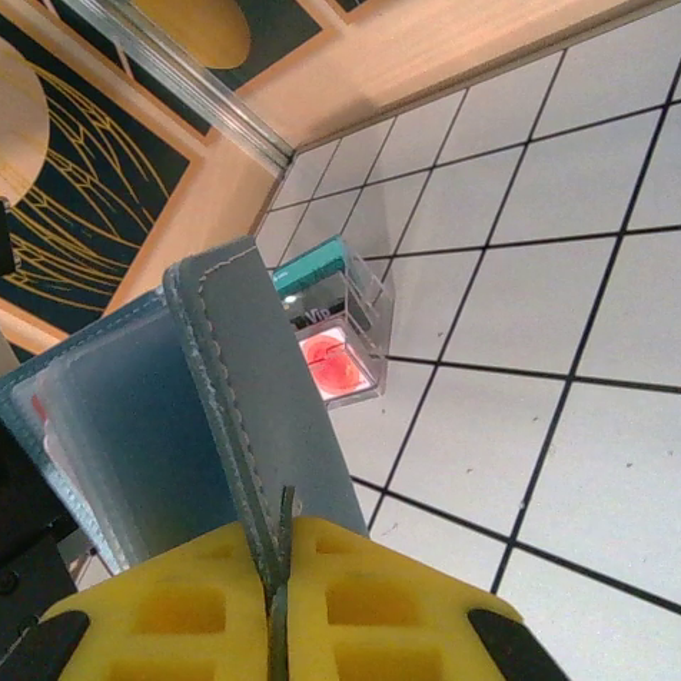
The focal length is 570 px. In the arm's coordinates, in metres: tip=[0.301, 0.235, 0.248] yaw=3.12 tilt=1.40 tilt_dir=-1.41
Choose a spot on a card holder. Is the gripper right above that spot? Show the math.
Card holder: at (170, 419)
Spot straight below the gripper: right of the picture
Gap right in the picture: about -0.006 m
Gap up in the picture: about 0.022 m
Picture right, in the arm's axes = (cos(yaw), sin(yaw)) = (cos(3.12), sin(3.12)) = (-1.000, 0.022)
Picture up, in the arm's axes = (-sin(yaw), cos(yaw)) = (-0.022, -1.000)
Move = gap right * picture right + gap up * picture up = -0.006 * (-1.000, 0.022) + 0.022 * (-0.022, -1.000) = (0.006, -0.022) m
New position = tip + move = (0.301, 0.235) + (0.006, -0.022) = (0.307, 0.213) m
Length of the move = sqrt(0.006^2 + (-0.022)^2) = 0.023 m
Lined up (within 0.02 m)? 0.023 >= 0.02, so no
